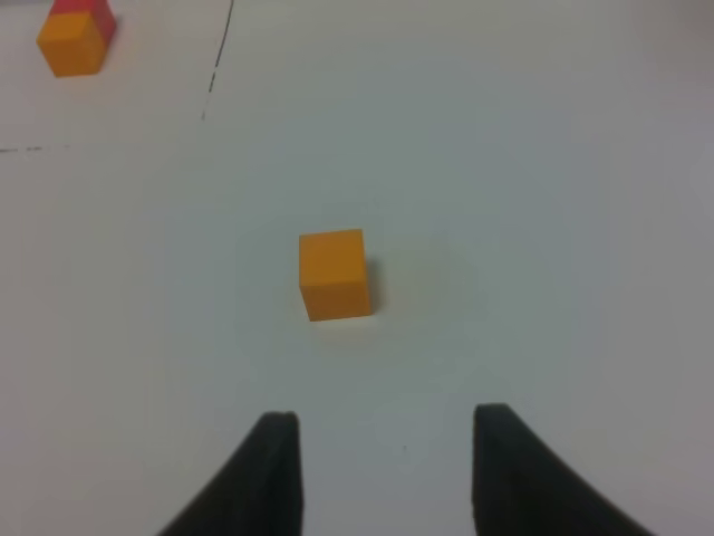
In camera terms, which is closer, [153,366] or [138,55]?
[153,366]

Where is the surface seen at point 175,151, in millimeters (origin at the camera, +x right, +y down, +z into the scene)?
(-142, -96, 536)

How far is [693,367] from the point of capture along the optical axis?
0.375 meters

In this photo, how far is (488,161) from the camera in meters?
0.494

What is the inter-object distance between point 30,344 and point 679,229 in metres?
0.421

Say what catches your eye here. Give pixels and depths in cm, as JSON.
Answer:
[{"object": "orange cube", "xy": [333, 274], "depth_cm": 39.0}]

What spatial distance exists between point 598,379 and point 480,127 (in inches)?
8.85

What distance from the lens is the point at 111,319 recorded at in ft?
1.431

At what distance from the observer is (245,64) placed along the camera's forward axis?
0.603 meters

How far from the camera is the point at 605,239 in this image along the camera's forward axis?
437mm

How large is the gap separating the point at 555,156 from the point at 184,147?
285 millimetres

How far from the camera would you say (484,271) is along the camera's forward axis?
431mm

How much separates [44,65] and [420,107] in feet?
1.178

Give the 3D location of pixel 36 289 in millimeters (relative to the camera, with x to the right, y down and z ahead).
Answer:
(-215, 12, 459)

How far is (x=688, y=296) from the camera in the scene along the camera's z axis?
0.404 metres

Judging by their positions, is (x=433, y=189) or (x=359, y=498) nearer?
(x=359, y=498)

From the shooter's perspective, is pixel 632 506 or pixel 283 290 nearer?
pixel 632 506

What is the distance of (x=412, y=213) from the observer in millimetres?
469
